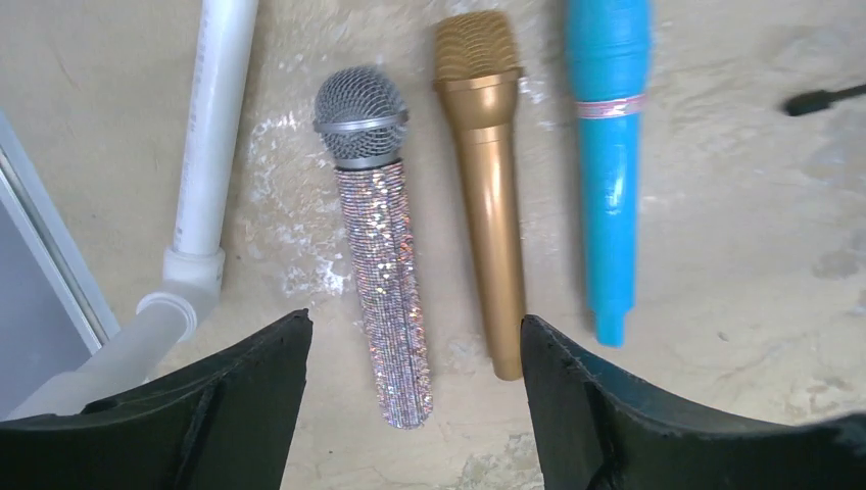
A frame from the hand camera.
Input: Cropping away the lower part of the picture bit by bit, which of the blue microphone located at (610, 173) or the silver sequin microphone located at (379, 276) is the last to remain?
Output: The blue microphone
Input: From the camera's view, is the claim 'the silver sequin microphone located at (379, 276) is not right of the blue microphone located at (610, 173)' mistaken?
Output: No
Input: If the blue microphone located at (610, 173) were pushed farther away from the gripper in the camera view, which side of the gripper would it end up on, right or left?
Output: Right
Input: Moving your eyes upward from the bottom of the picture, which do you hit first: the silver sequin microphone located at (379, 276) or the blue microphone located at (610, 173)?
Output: The silver sequin microphone
